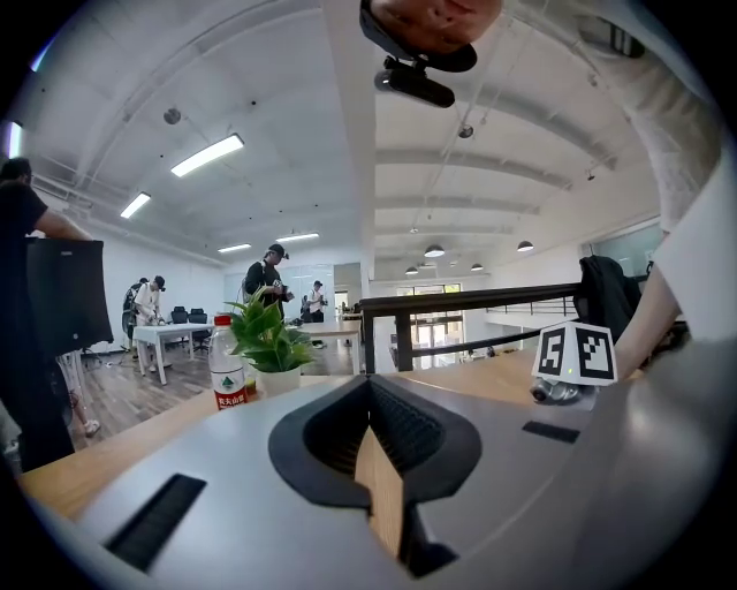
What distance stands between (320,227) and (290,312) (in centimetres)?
305.4

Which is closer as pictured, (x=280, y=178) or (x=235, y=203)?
(x=280, y=178)

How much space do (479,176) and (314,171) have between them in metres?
3.811

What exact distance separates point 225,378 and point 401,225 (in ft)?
19.957

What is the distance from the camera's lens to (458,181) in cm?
359.5

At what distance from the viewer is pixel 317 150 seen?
8.664 feet

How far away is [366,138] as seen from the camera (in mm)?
1022

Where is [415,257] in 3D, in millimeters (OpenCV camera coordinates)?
(1730, -1274, 6194)

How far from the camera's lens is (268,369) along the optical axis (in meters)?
0.355

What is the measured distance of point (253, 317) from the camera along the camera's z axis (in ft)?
1.151

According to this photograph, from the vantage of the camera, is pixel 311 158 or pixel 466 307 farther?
pixel 311 158

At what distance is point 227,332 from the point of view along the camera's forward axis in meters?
0.279

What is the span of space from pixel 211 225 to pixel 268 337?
6.704 metres

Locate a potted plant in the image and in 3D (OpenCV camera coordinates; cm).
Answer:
[266,341], at (-22.6, 11.0, 35.2)

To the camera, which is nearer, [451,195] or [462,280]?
[451,195]

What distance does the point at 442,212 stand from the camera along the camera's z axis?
4.842 meters

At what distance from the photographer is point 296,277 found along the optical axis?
564.8 centimetres

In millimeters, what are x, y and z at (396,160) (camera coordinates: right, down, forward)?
(570, -2599, 2948)
